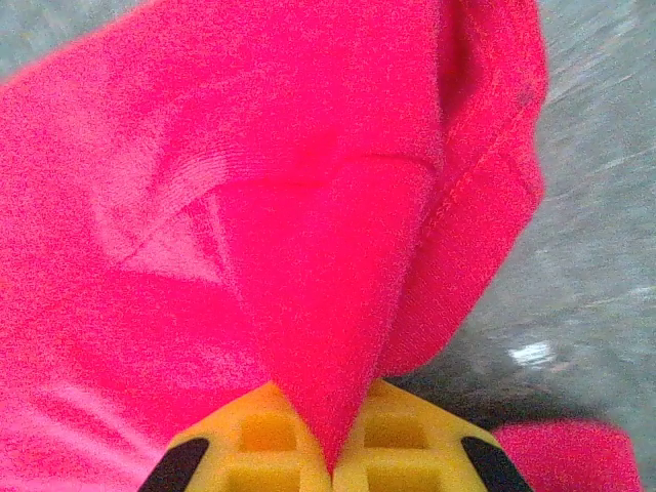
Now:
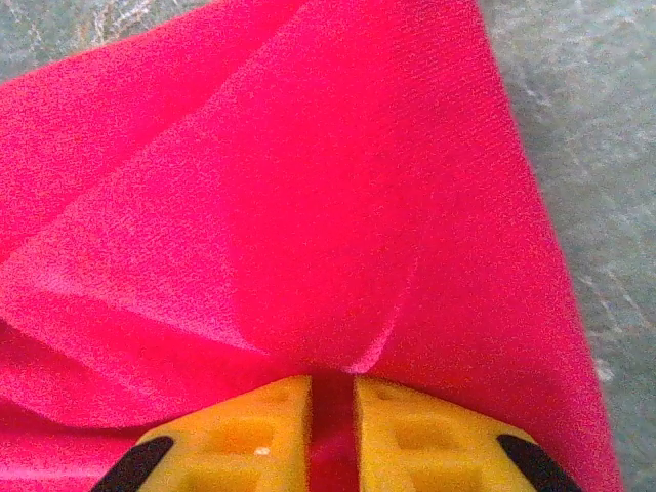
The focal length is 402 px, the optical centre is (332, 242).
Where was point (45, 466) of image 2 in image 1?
out of view
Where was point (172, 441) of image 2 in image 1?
on the gripper
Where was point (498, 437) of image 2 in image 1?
on the gripper
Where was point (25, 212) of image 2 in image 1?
out of view
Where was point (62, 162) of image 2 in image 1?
out of view
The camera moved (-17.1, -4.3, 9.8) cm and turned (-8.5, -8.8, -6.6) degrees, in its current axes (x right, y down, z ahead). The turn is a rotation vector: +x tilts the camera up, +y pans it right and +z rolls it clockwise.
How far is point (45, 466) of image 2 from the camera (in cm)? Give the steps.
In image 1: out of view, so can't triangulate
Depth by eye ≈ 10.3 cm
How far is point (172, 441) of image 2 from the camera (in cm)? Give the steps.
In image 1: it moves with the camera, so can't triangulate
Depth by eye ≈ 6.3 cm
